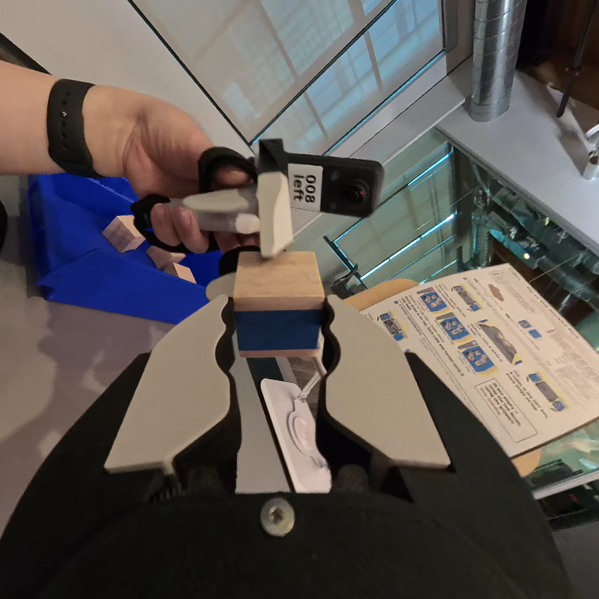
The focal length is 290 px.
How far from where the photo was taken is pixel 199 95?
245.5 cm

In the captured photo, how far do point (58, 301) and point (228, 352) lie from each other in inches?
12.29

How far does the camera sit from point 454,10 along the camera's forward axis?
2811 mm

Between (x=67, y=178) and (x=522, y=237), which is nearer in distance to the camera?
(x=67, y=178)

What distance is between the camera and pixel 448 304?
52.7 cm

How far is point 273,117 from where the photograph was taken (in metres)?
2.906

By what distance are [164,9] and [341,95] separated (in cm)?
167.0

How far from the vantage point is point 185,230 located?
0.692ft

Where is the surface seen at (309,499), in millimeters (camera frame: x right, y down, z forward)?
(1, 36, 51)

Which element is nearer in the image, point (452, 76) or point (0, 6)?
point (0, 6)

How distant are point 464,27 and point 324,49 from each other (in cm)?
137.4

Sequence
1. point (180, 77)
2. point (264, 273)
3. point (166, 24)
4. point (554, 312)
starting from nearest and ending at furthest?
point (264, 273), point (554, 312), point (166, 24), point (180, 77)

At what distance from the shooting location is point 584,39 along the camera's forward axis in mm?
2160

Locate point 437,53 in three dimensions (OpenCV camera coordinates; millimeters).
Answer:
(1334, -2429, 3128)

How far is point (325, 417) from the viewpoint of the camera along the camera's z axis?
0.072m

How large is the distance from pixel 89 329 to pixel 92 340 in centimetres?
1.4

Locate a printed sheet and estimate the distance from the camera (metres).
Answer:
[479, 342], 0.487 metres

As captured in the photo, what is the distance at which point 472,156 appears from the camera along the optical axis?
3070 mm
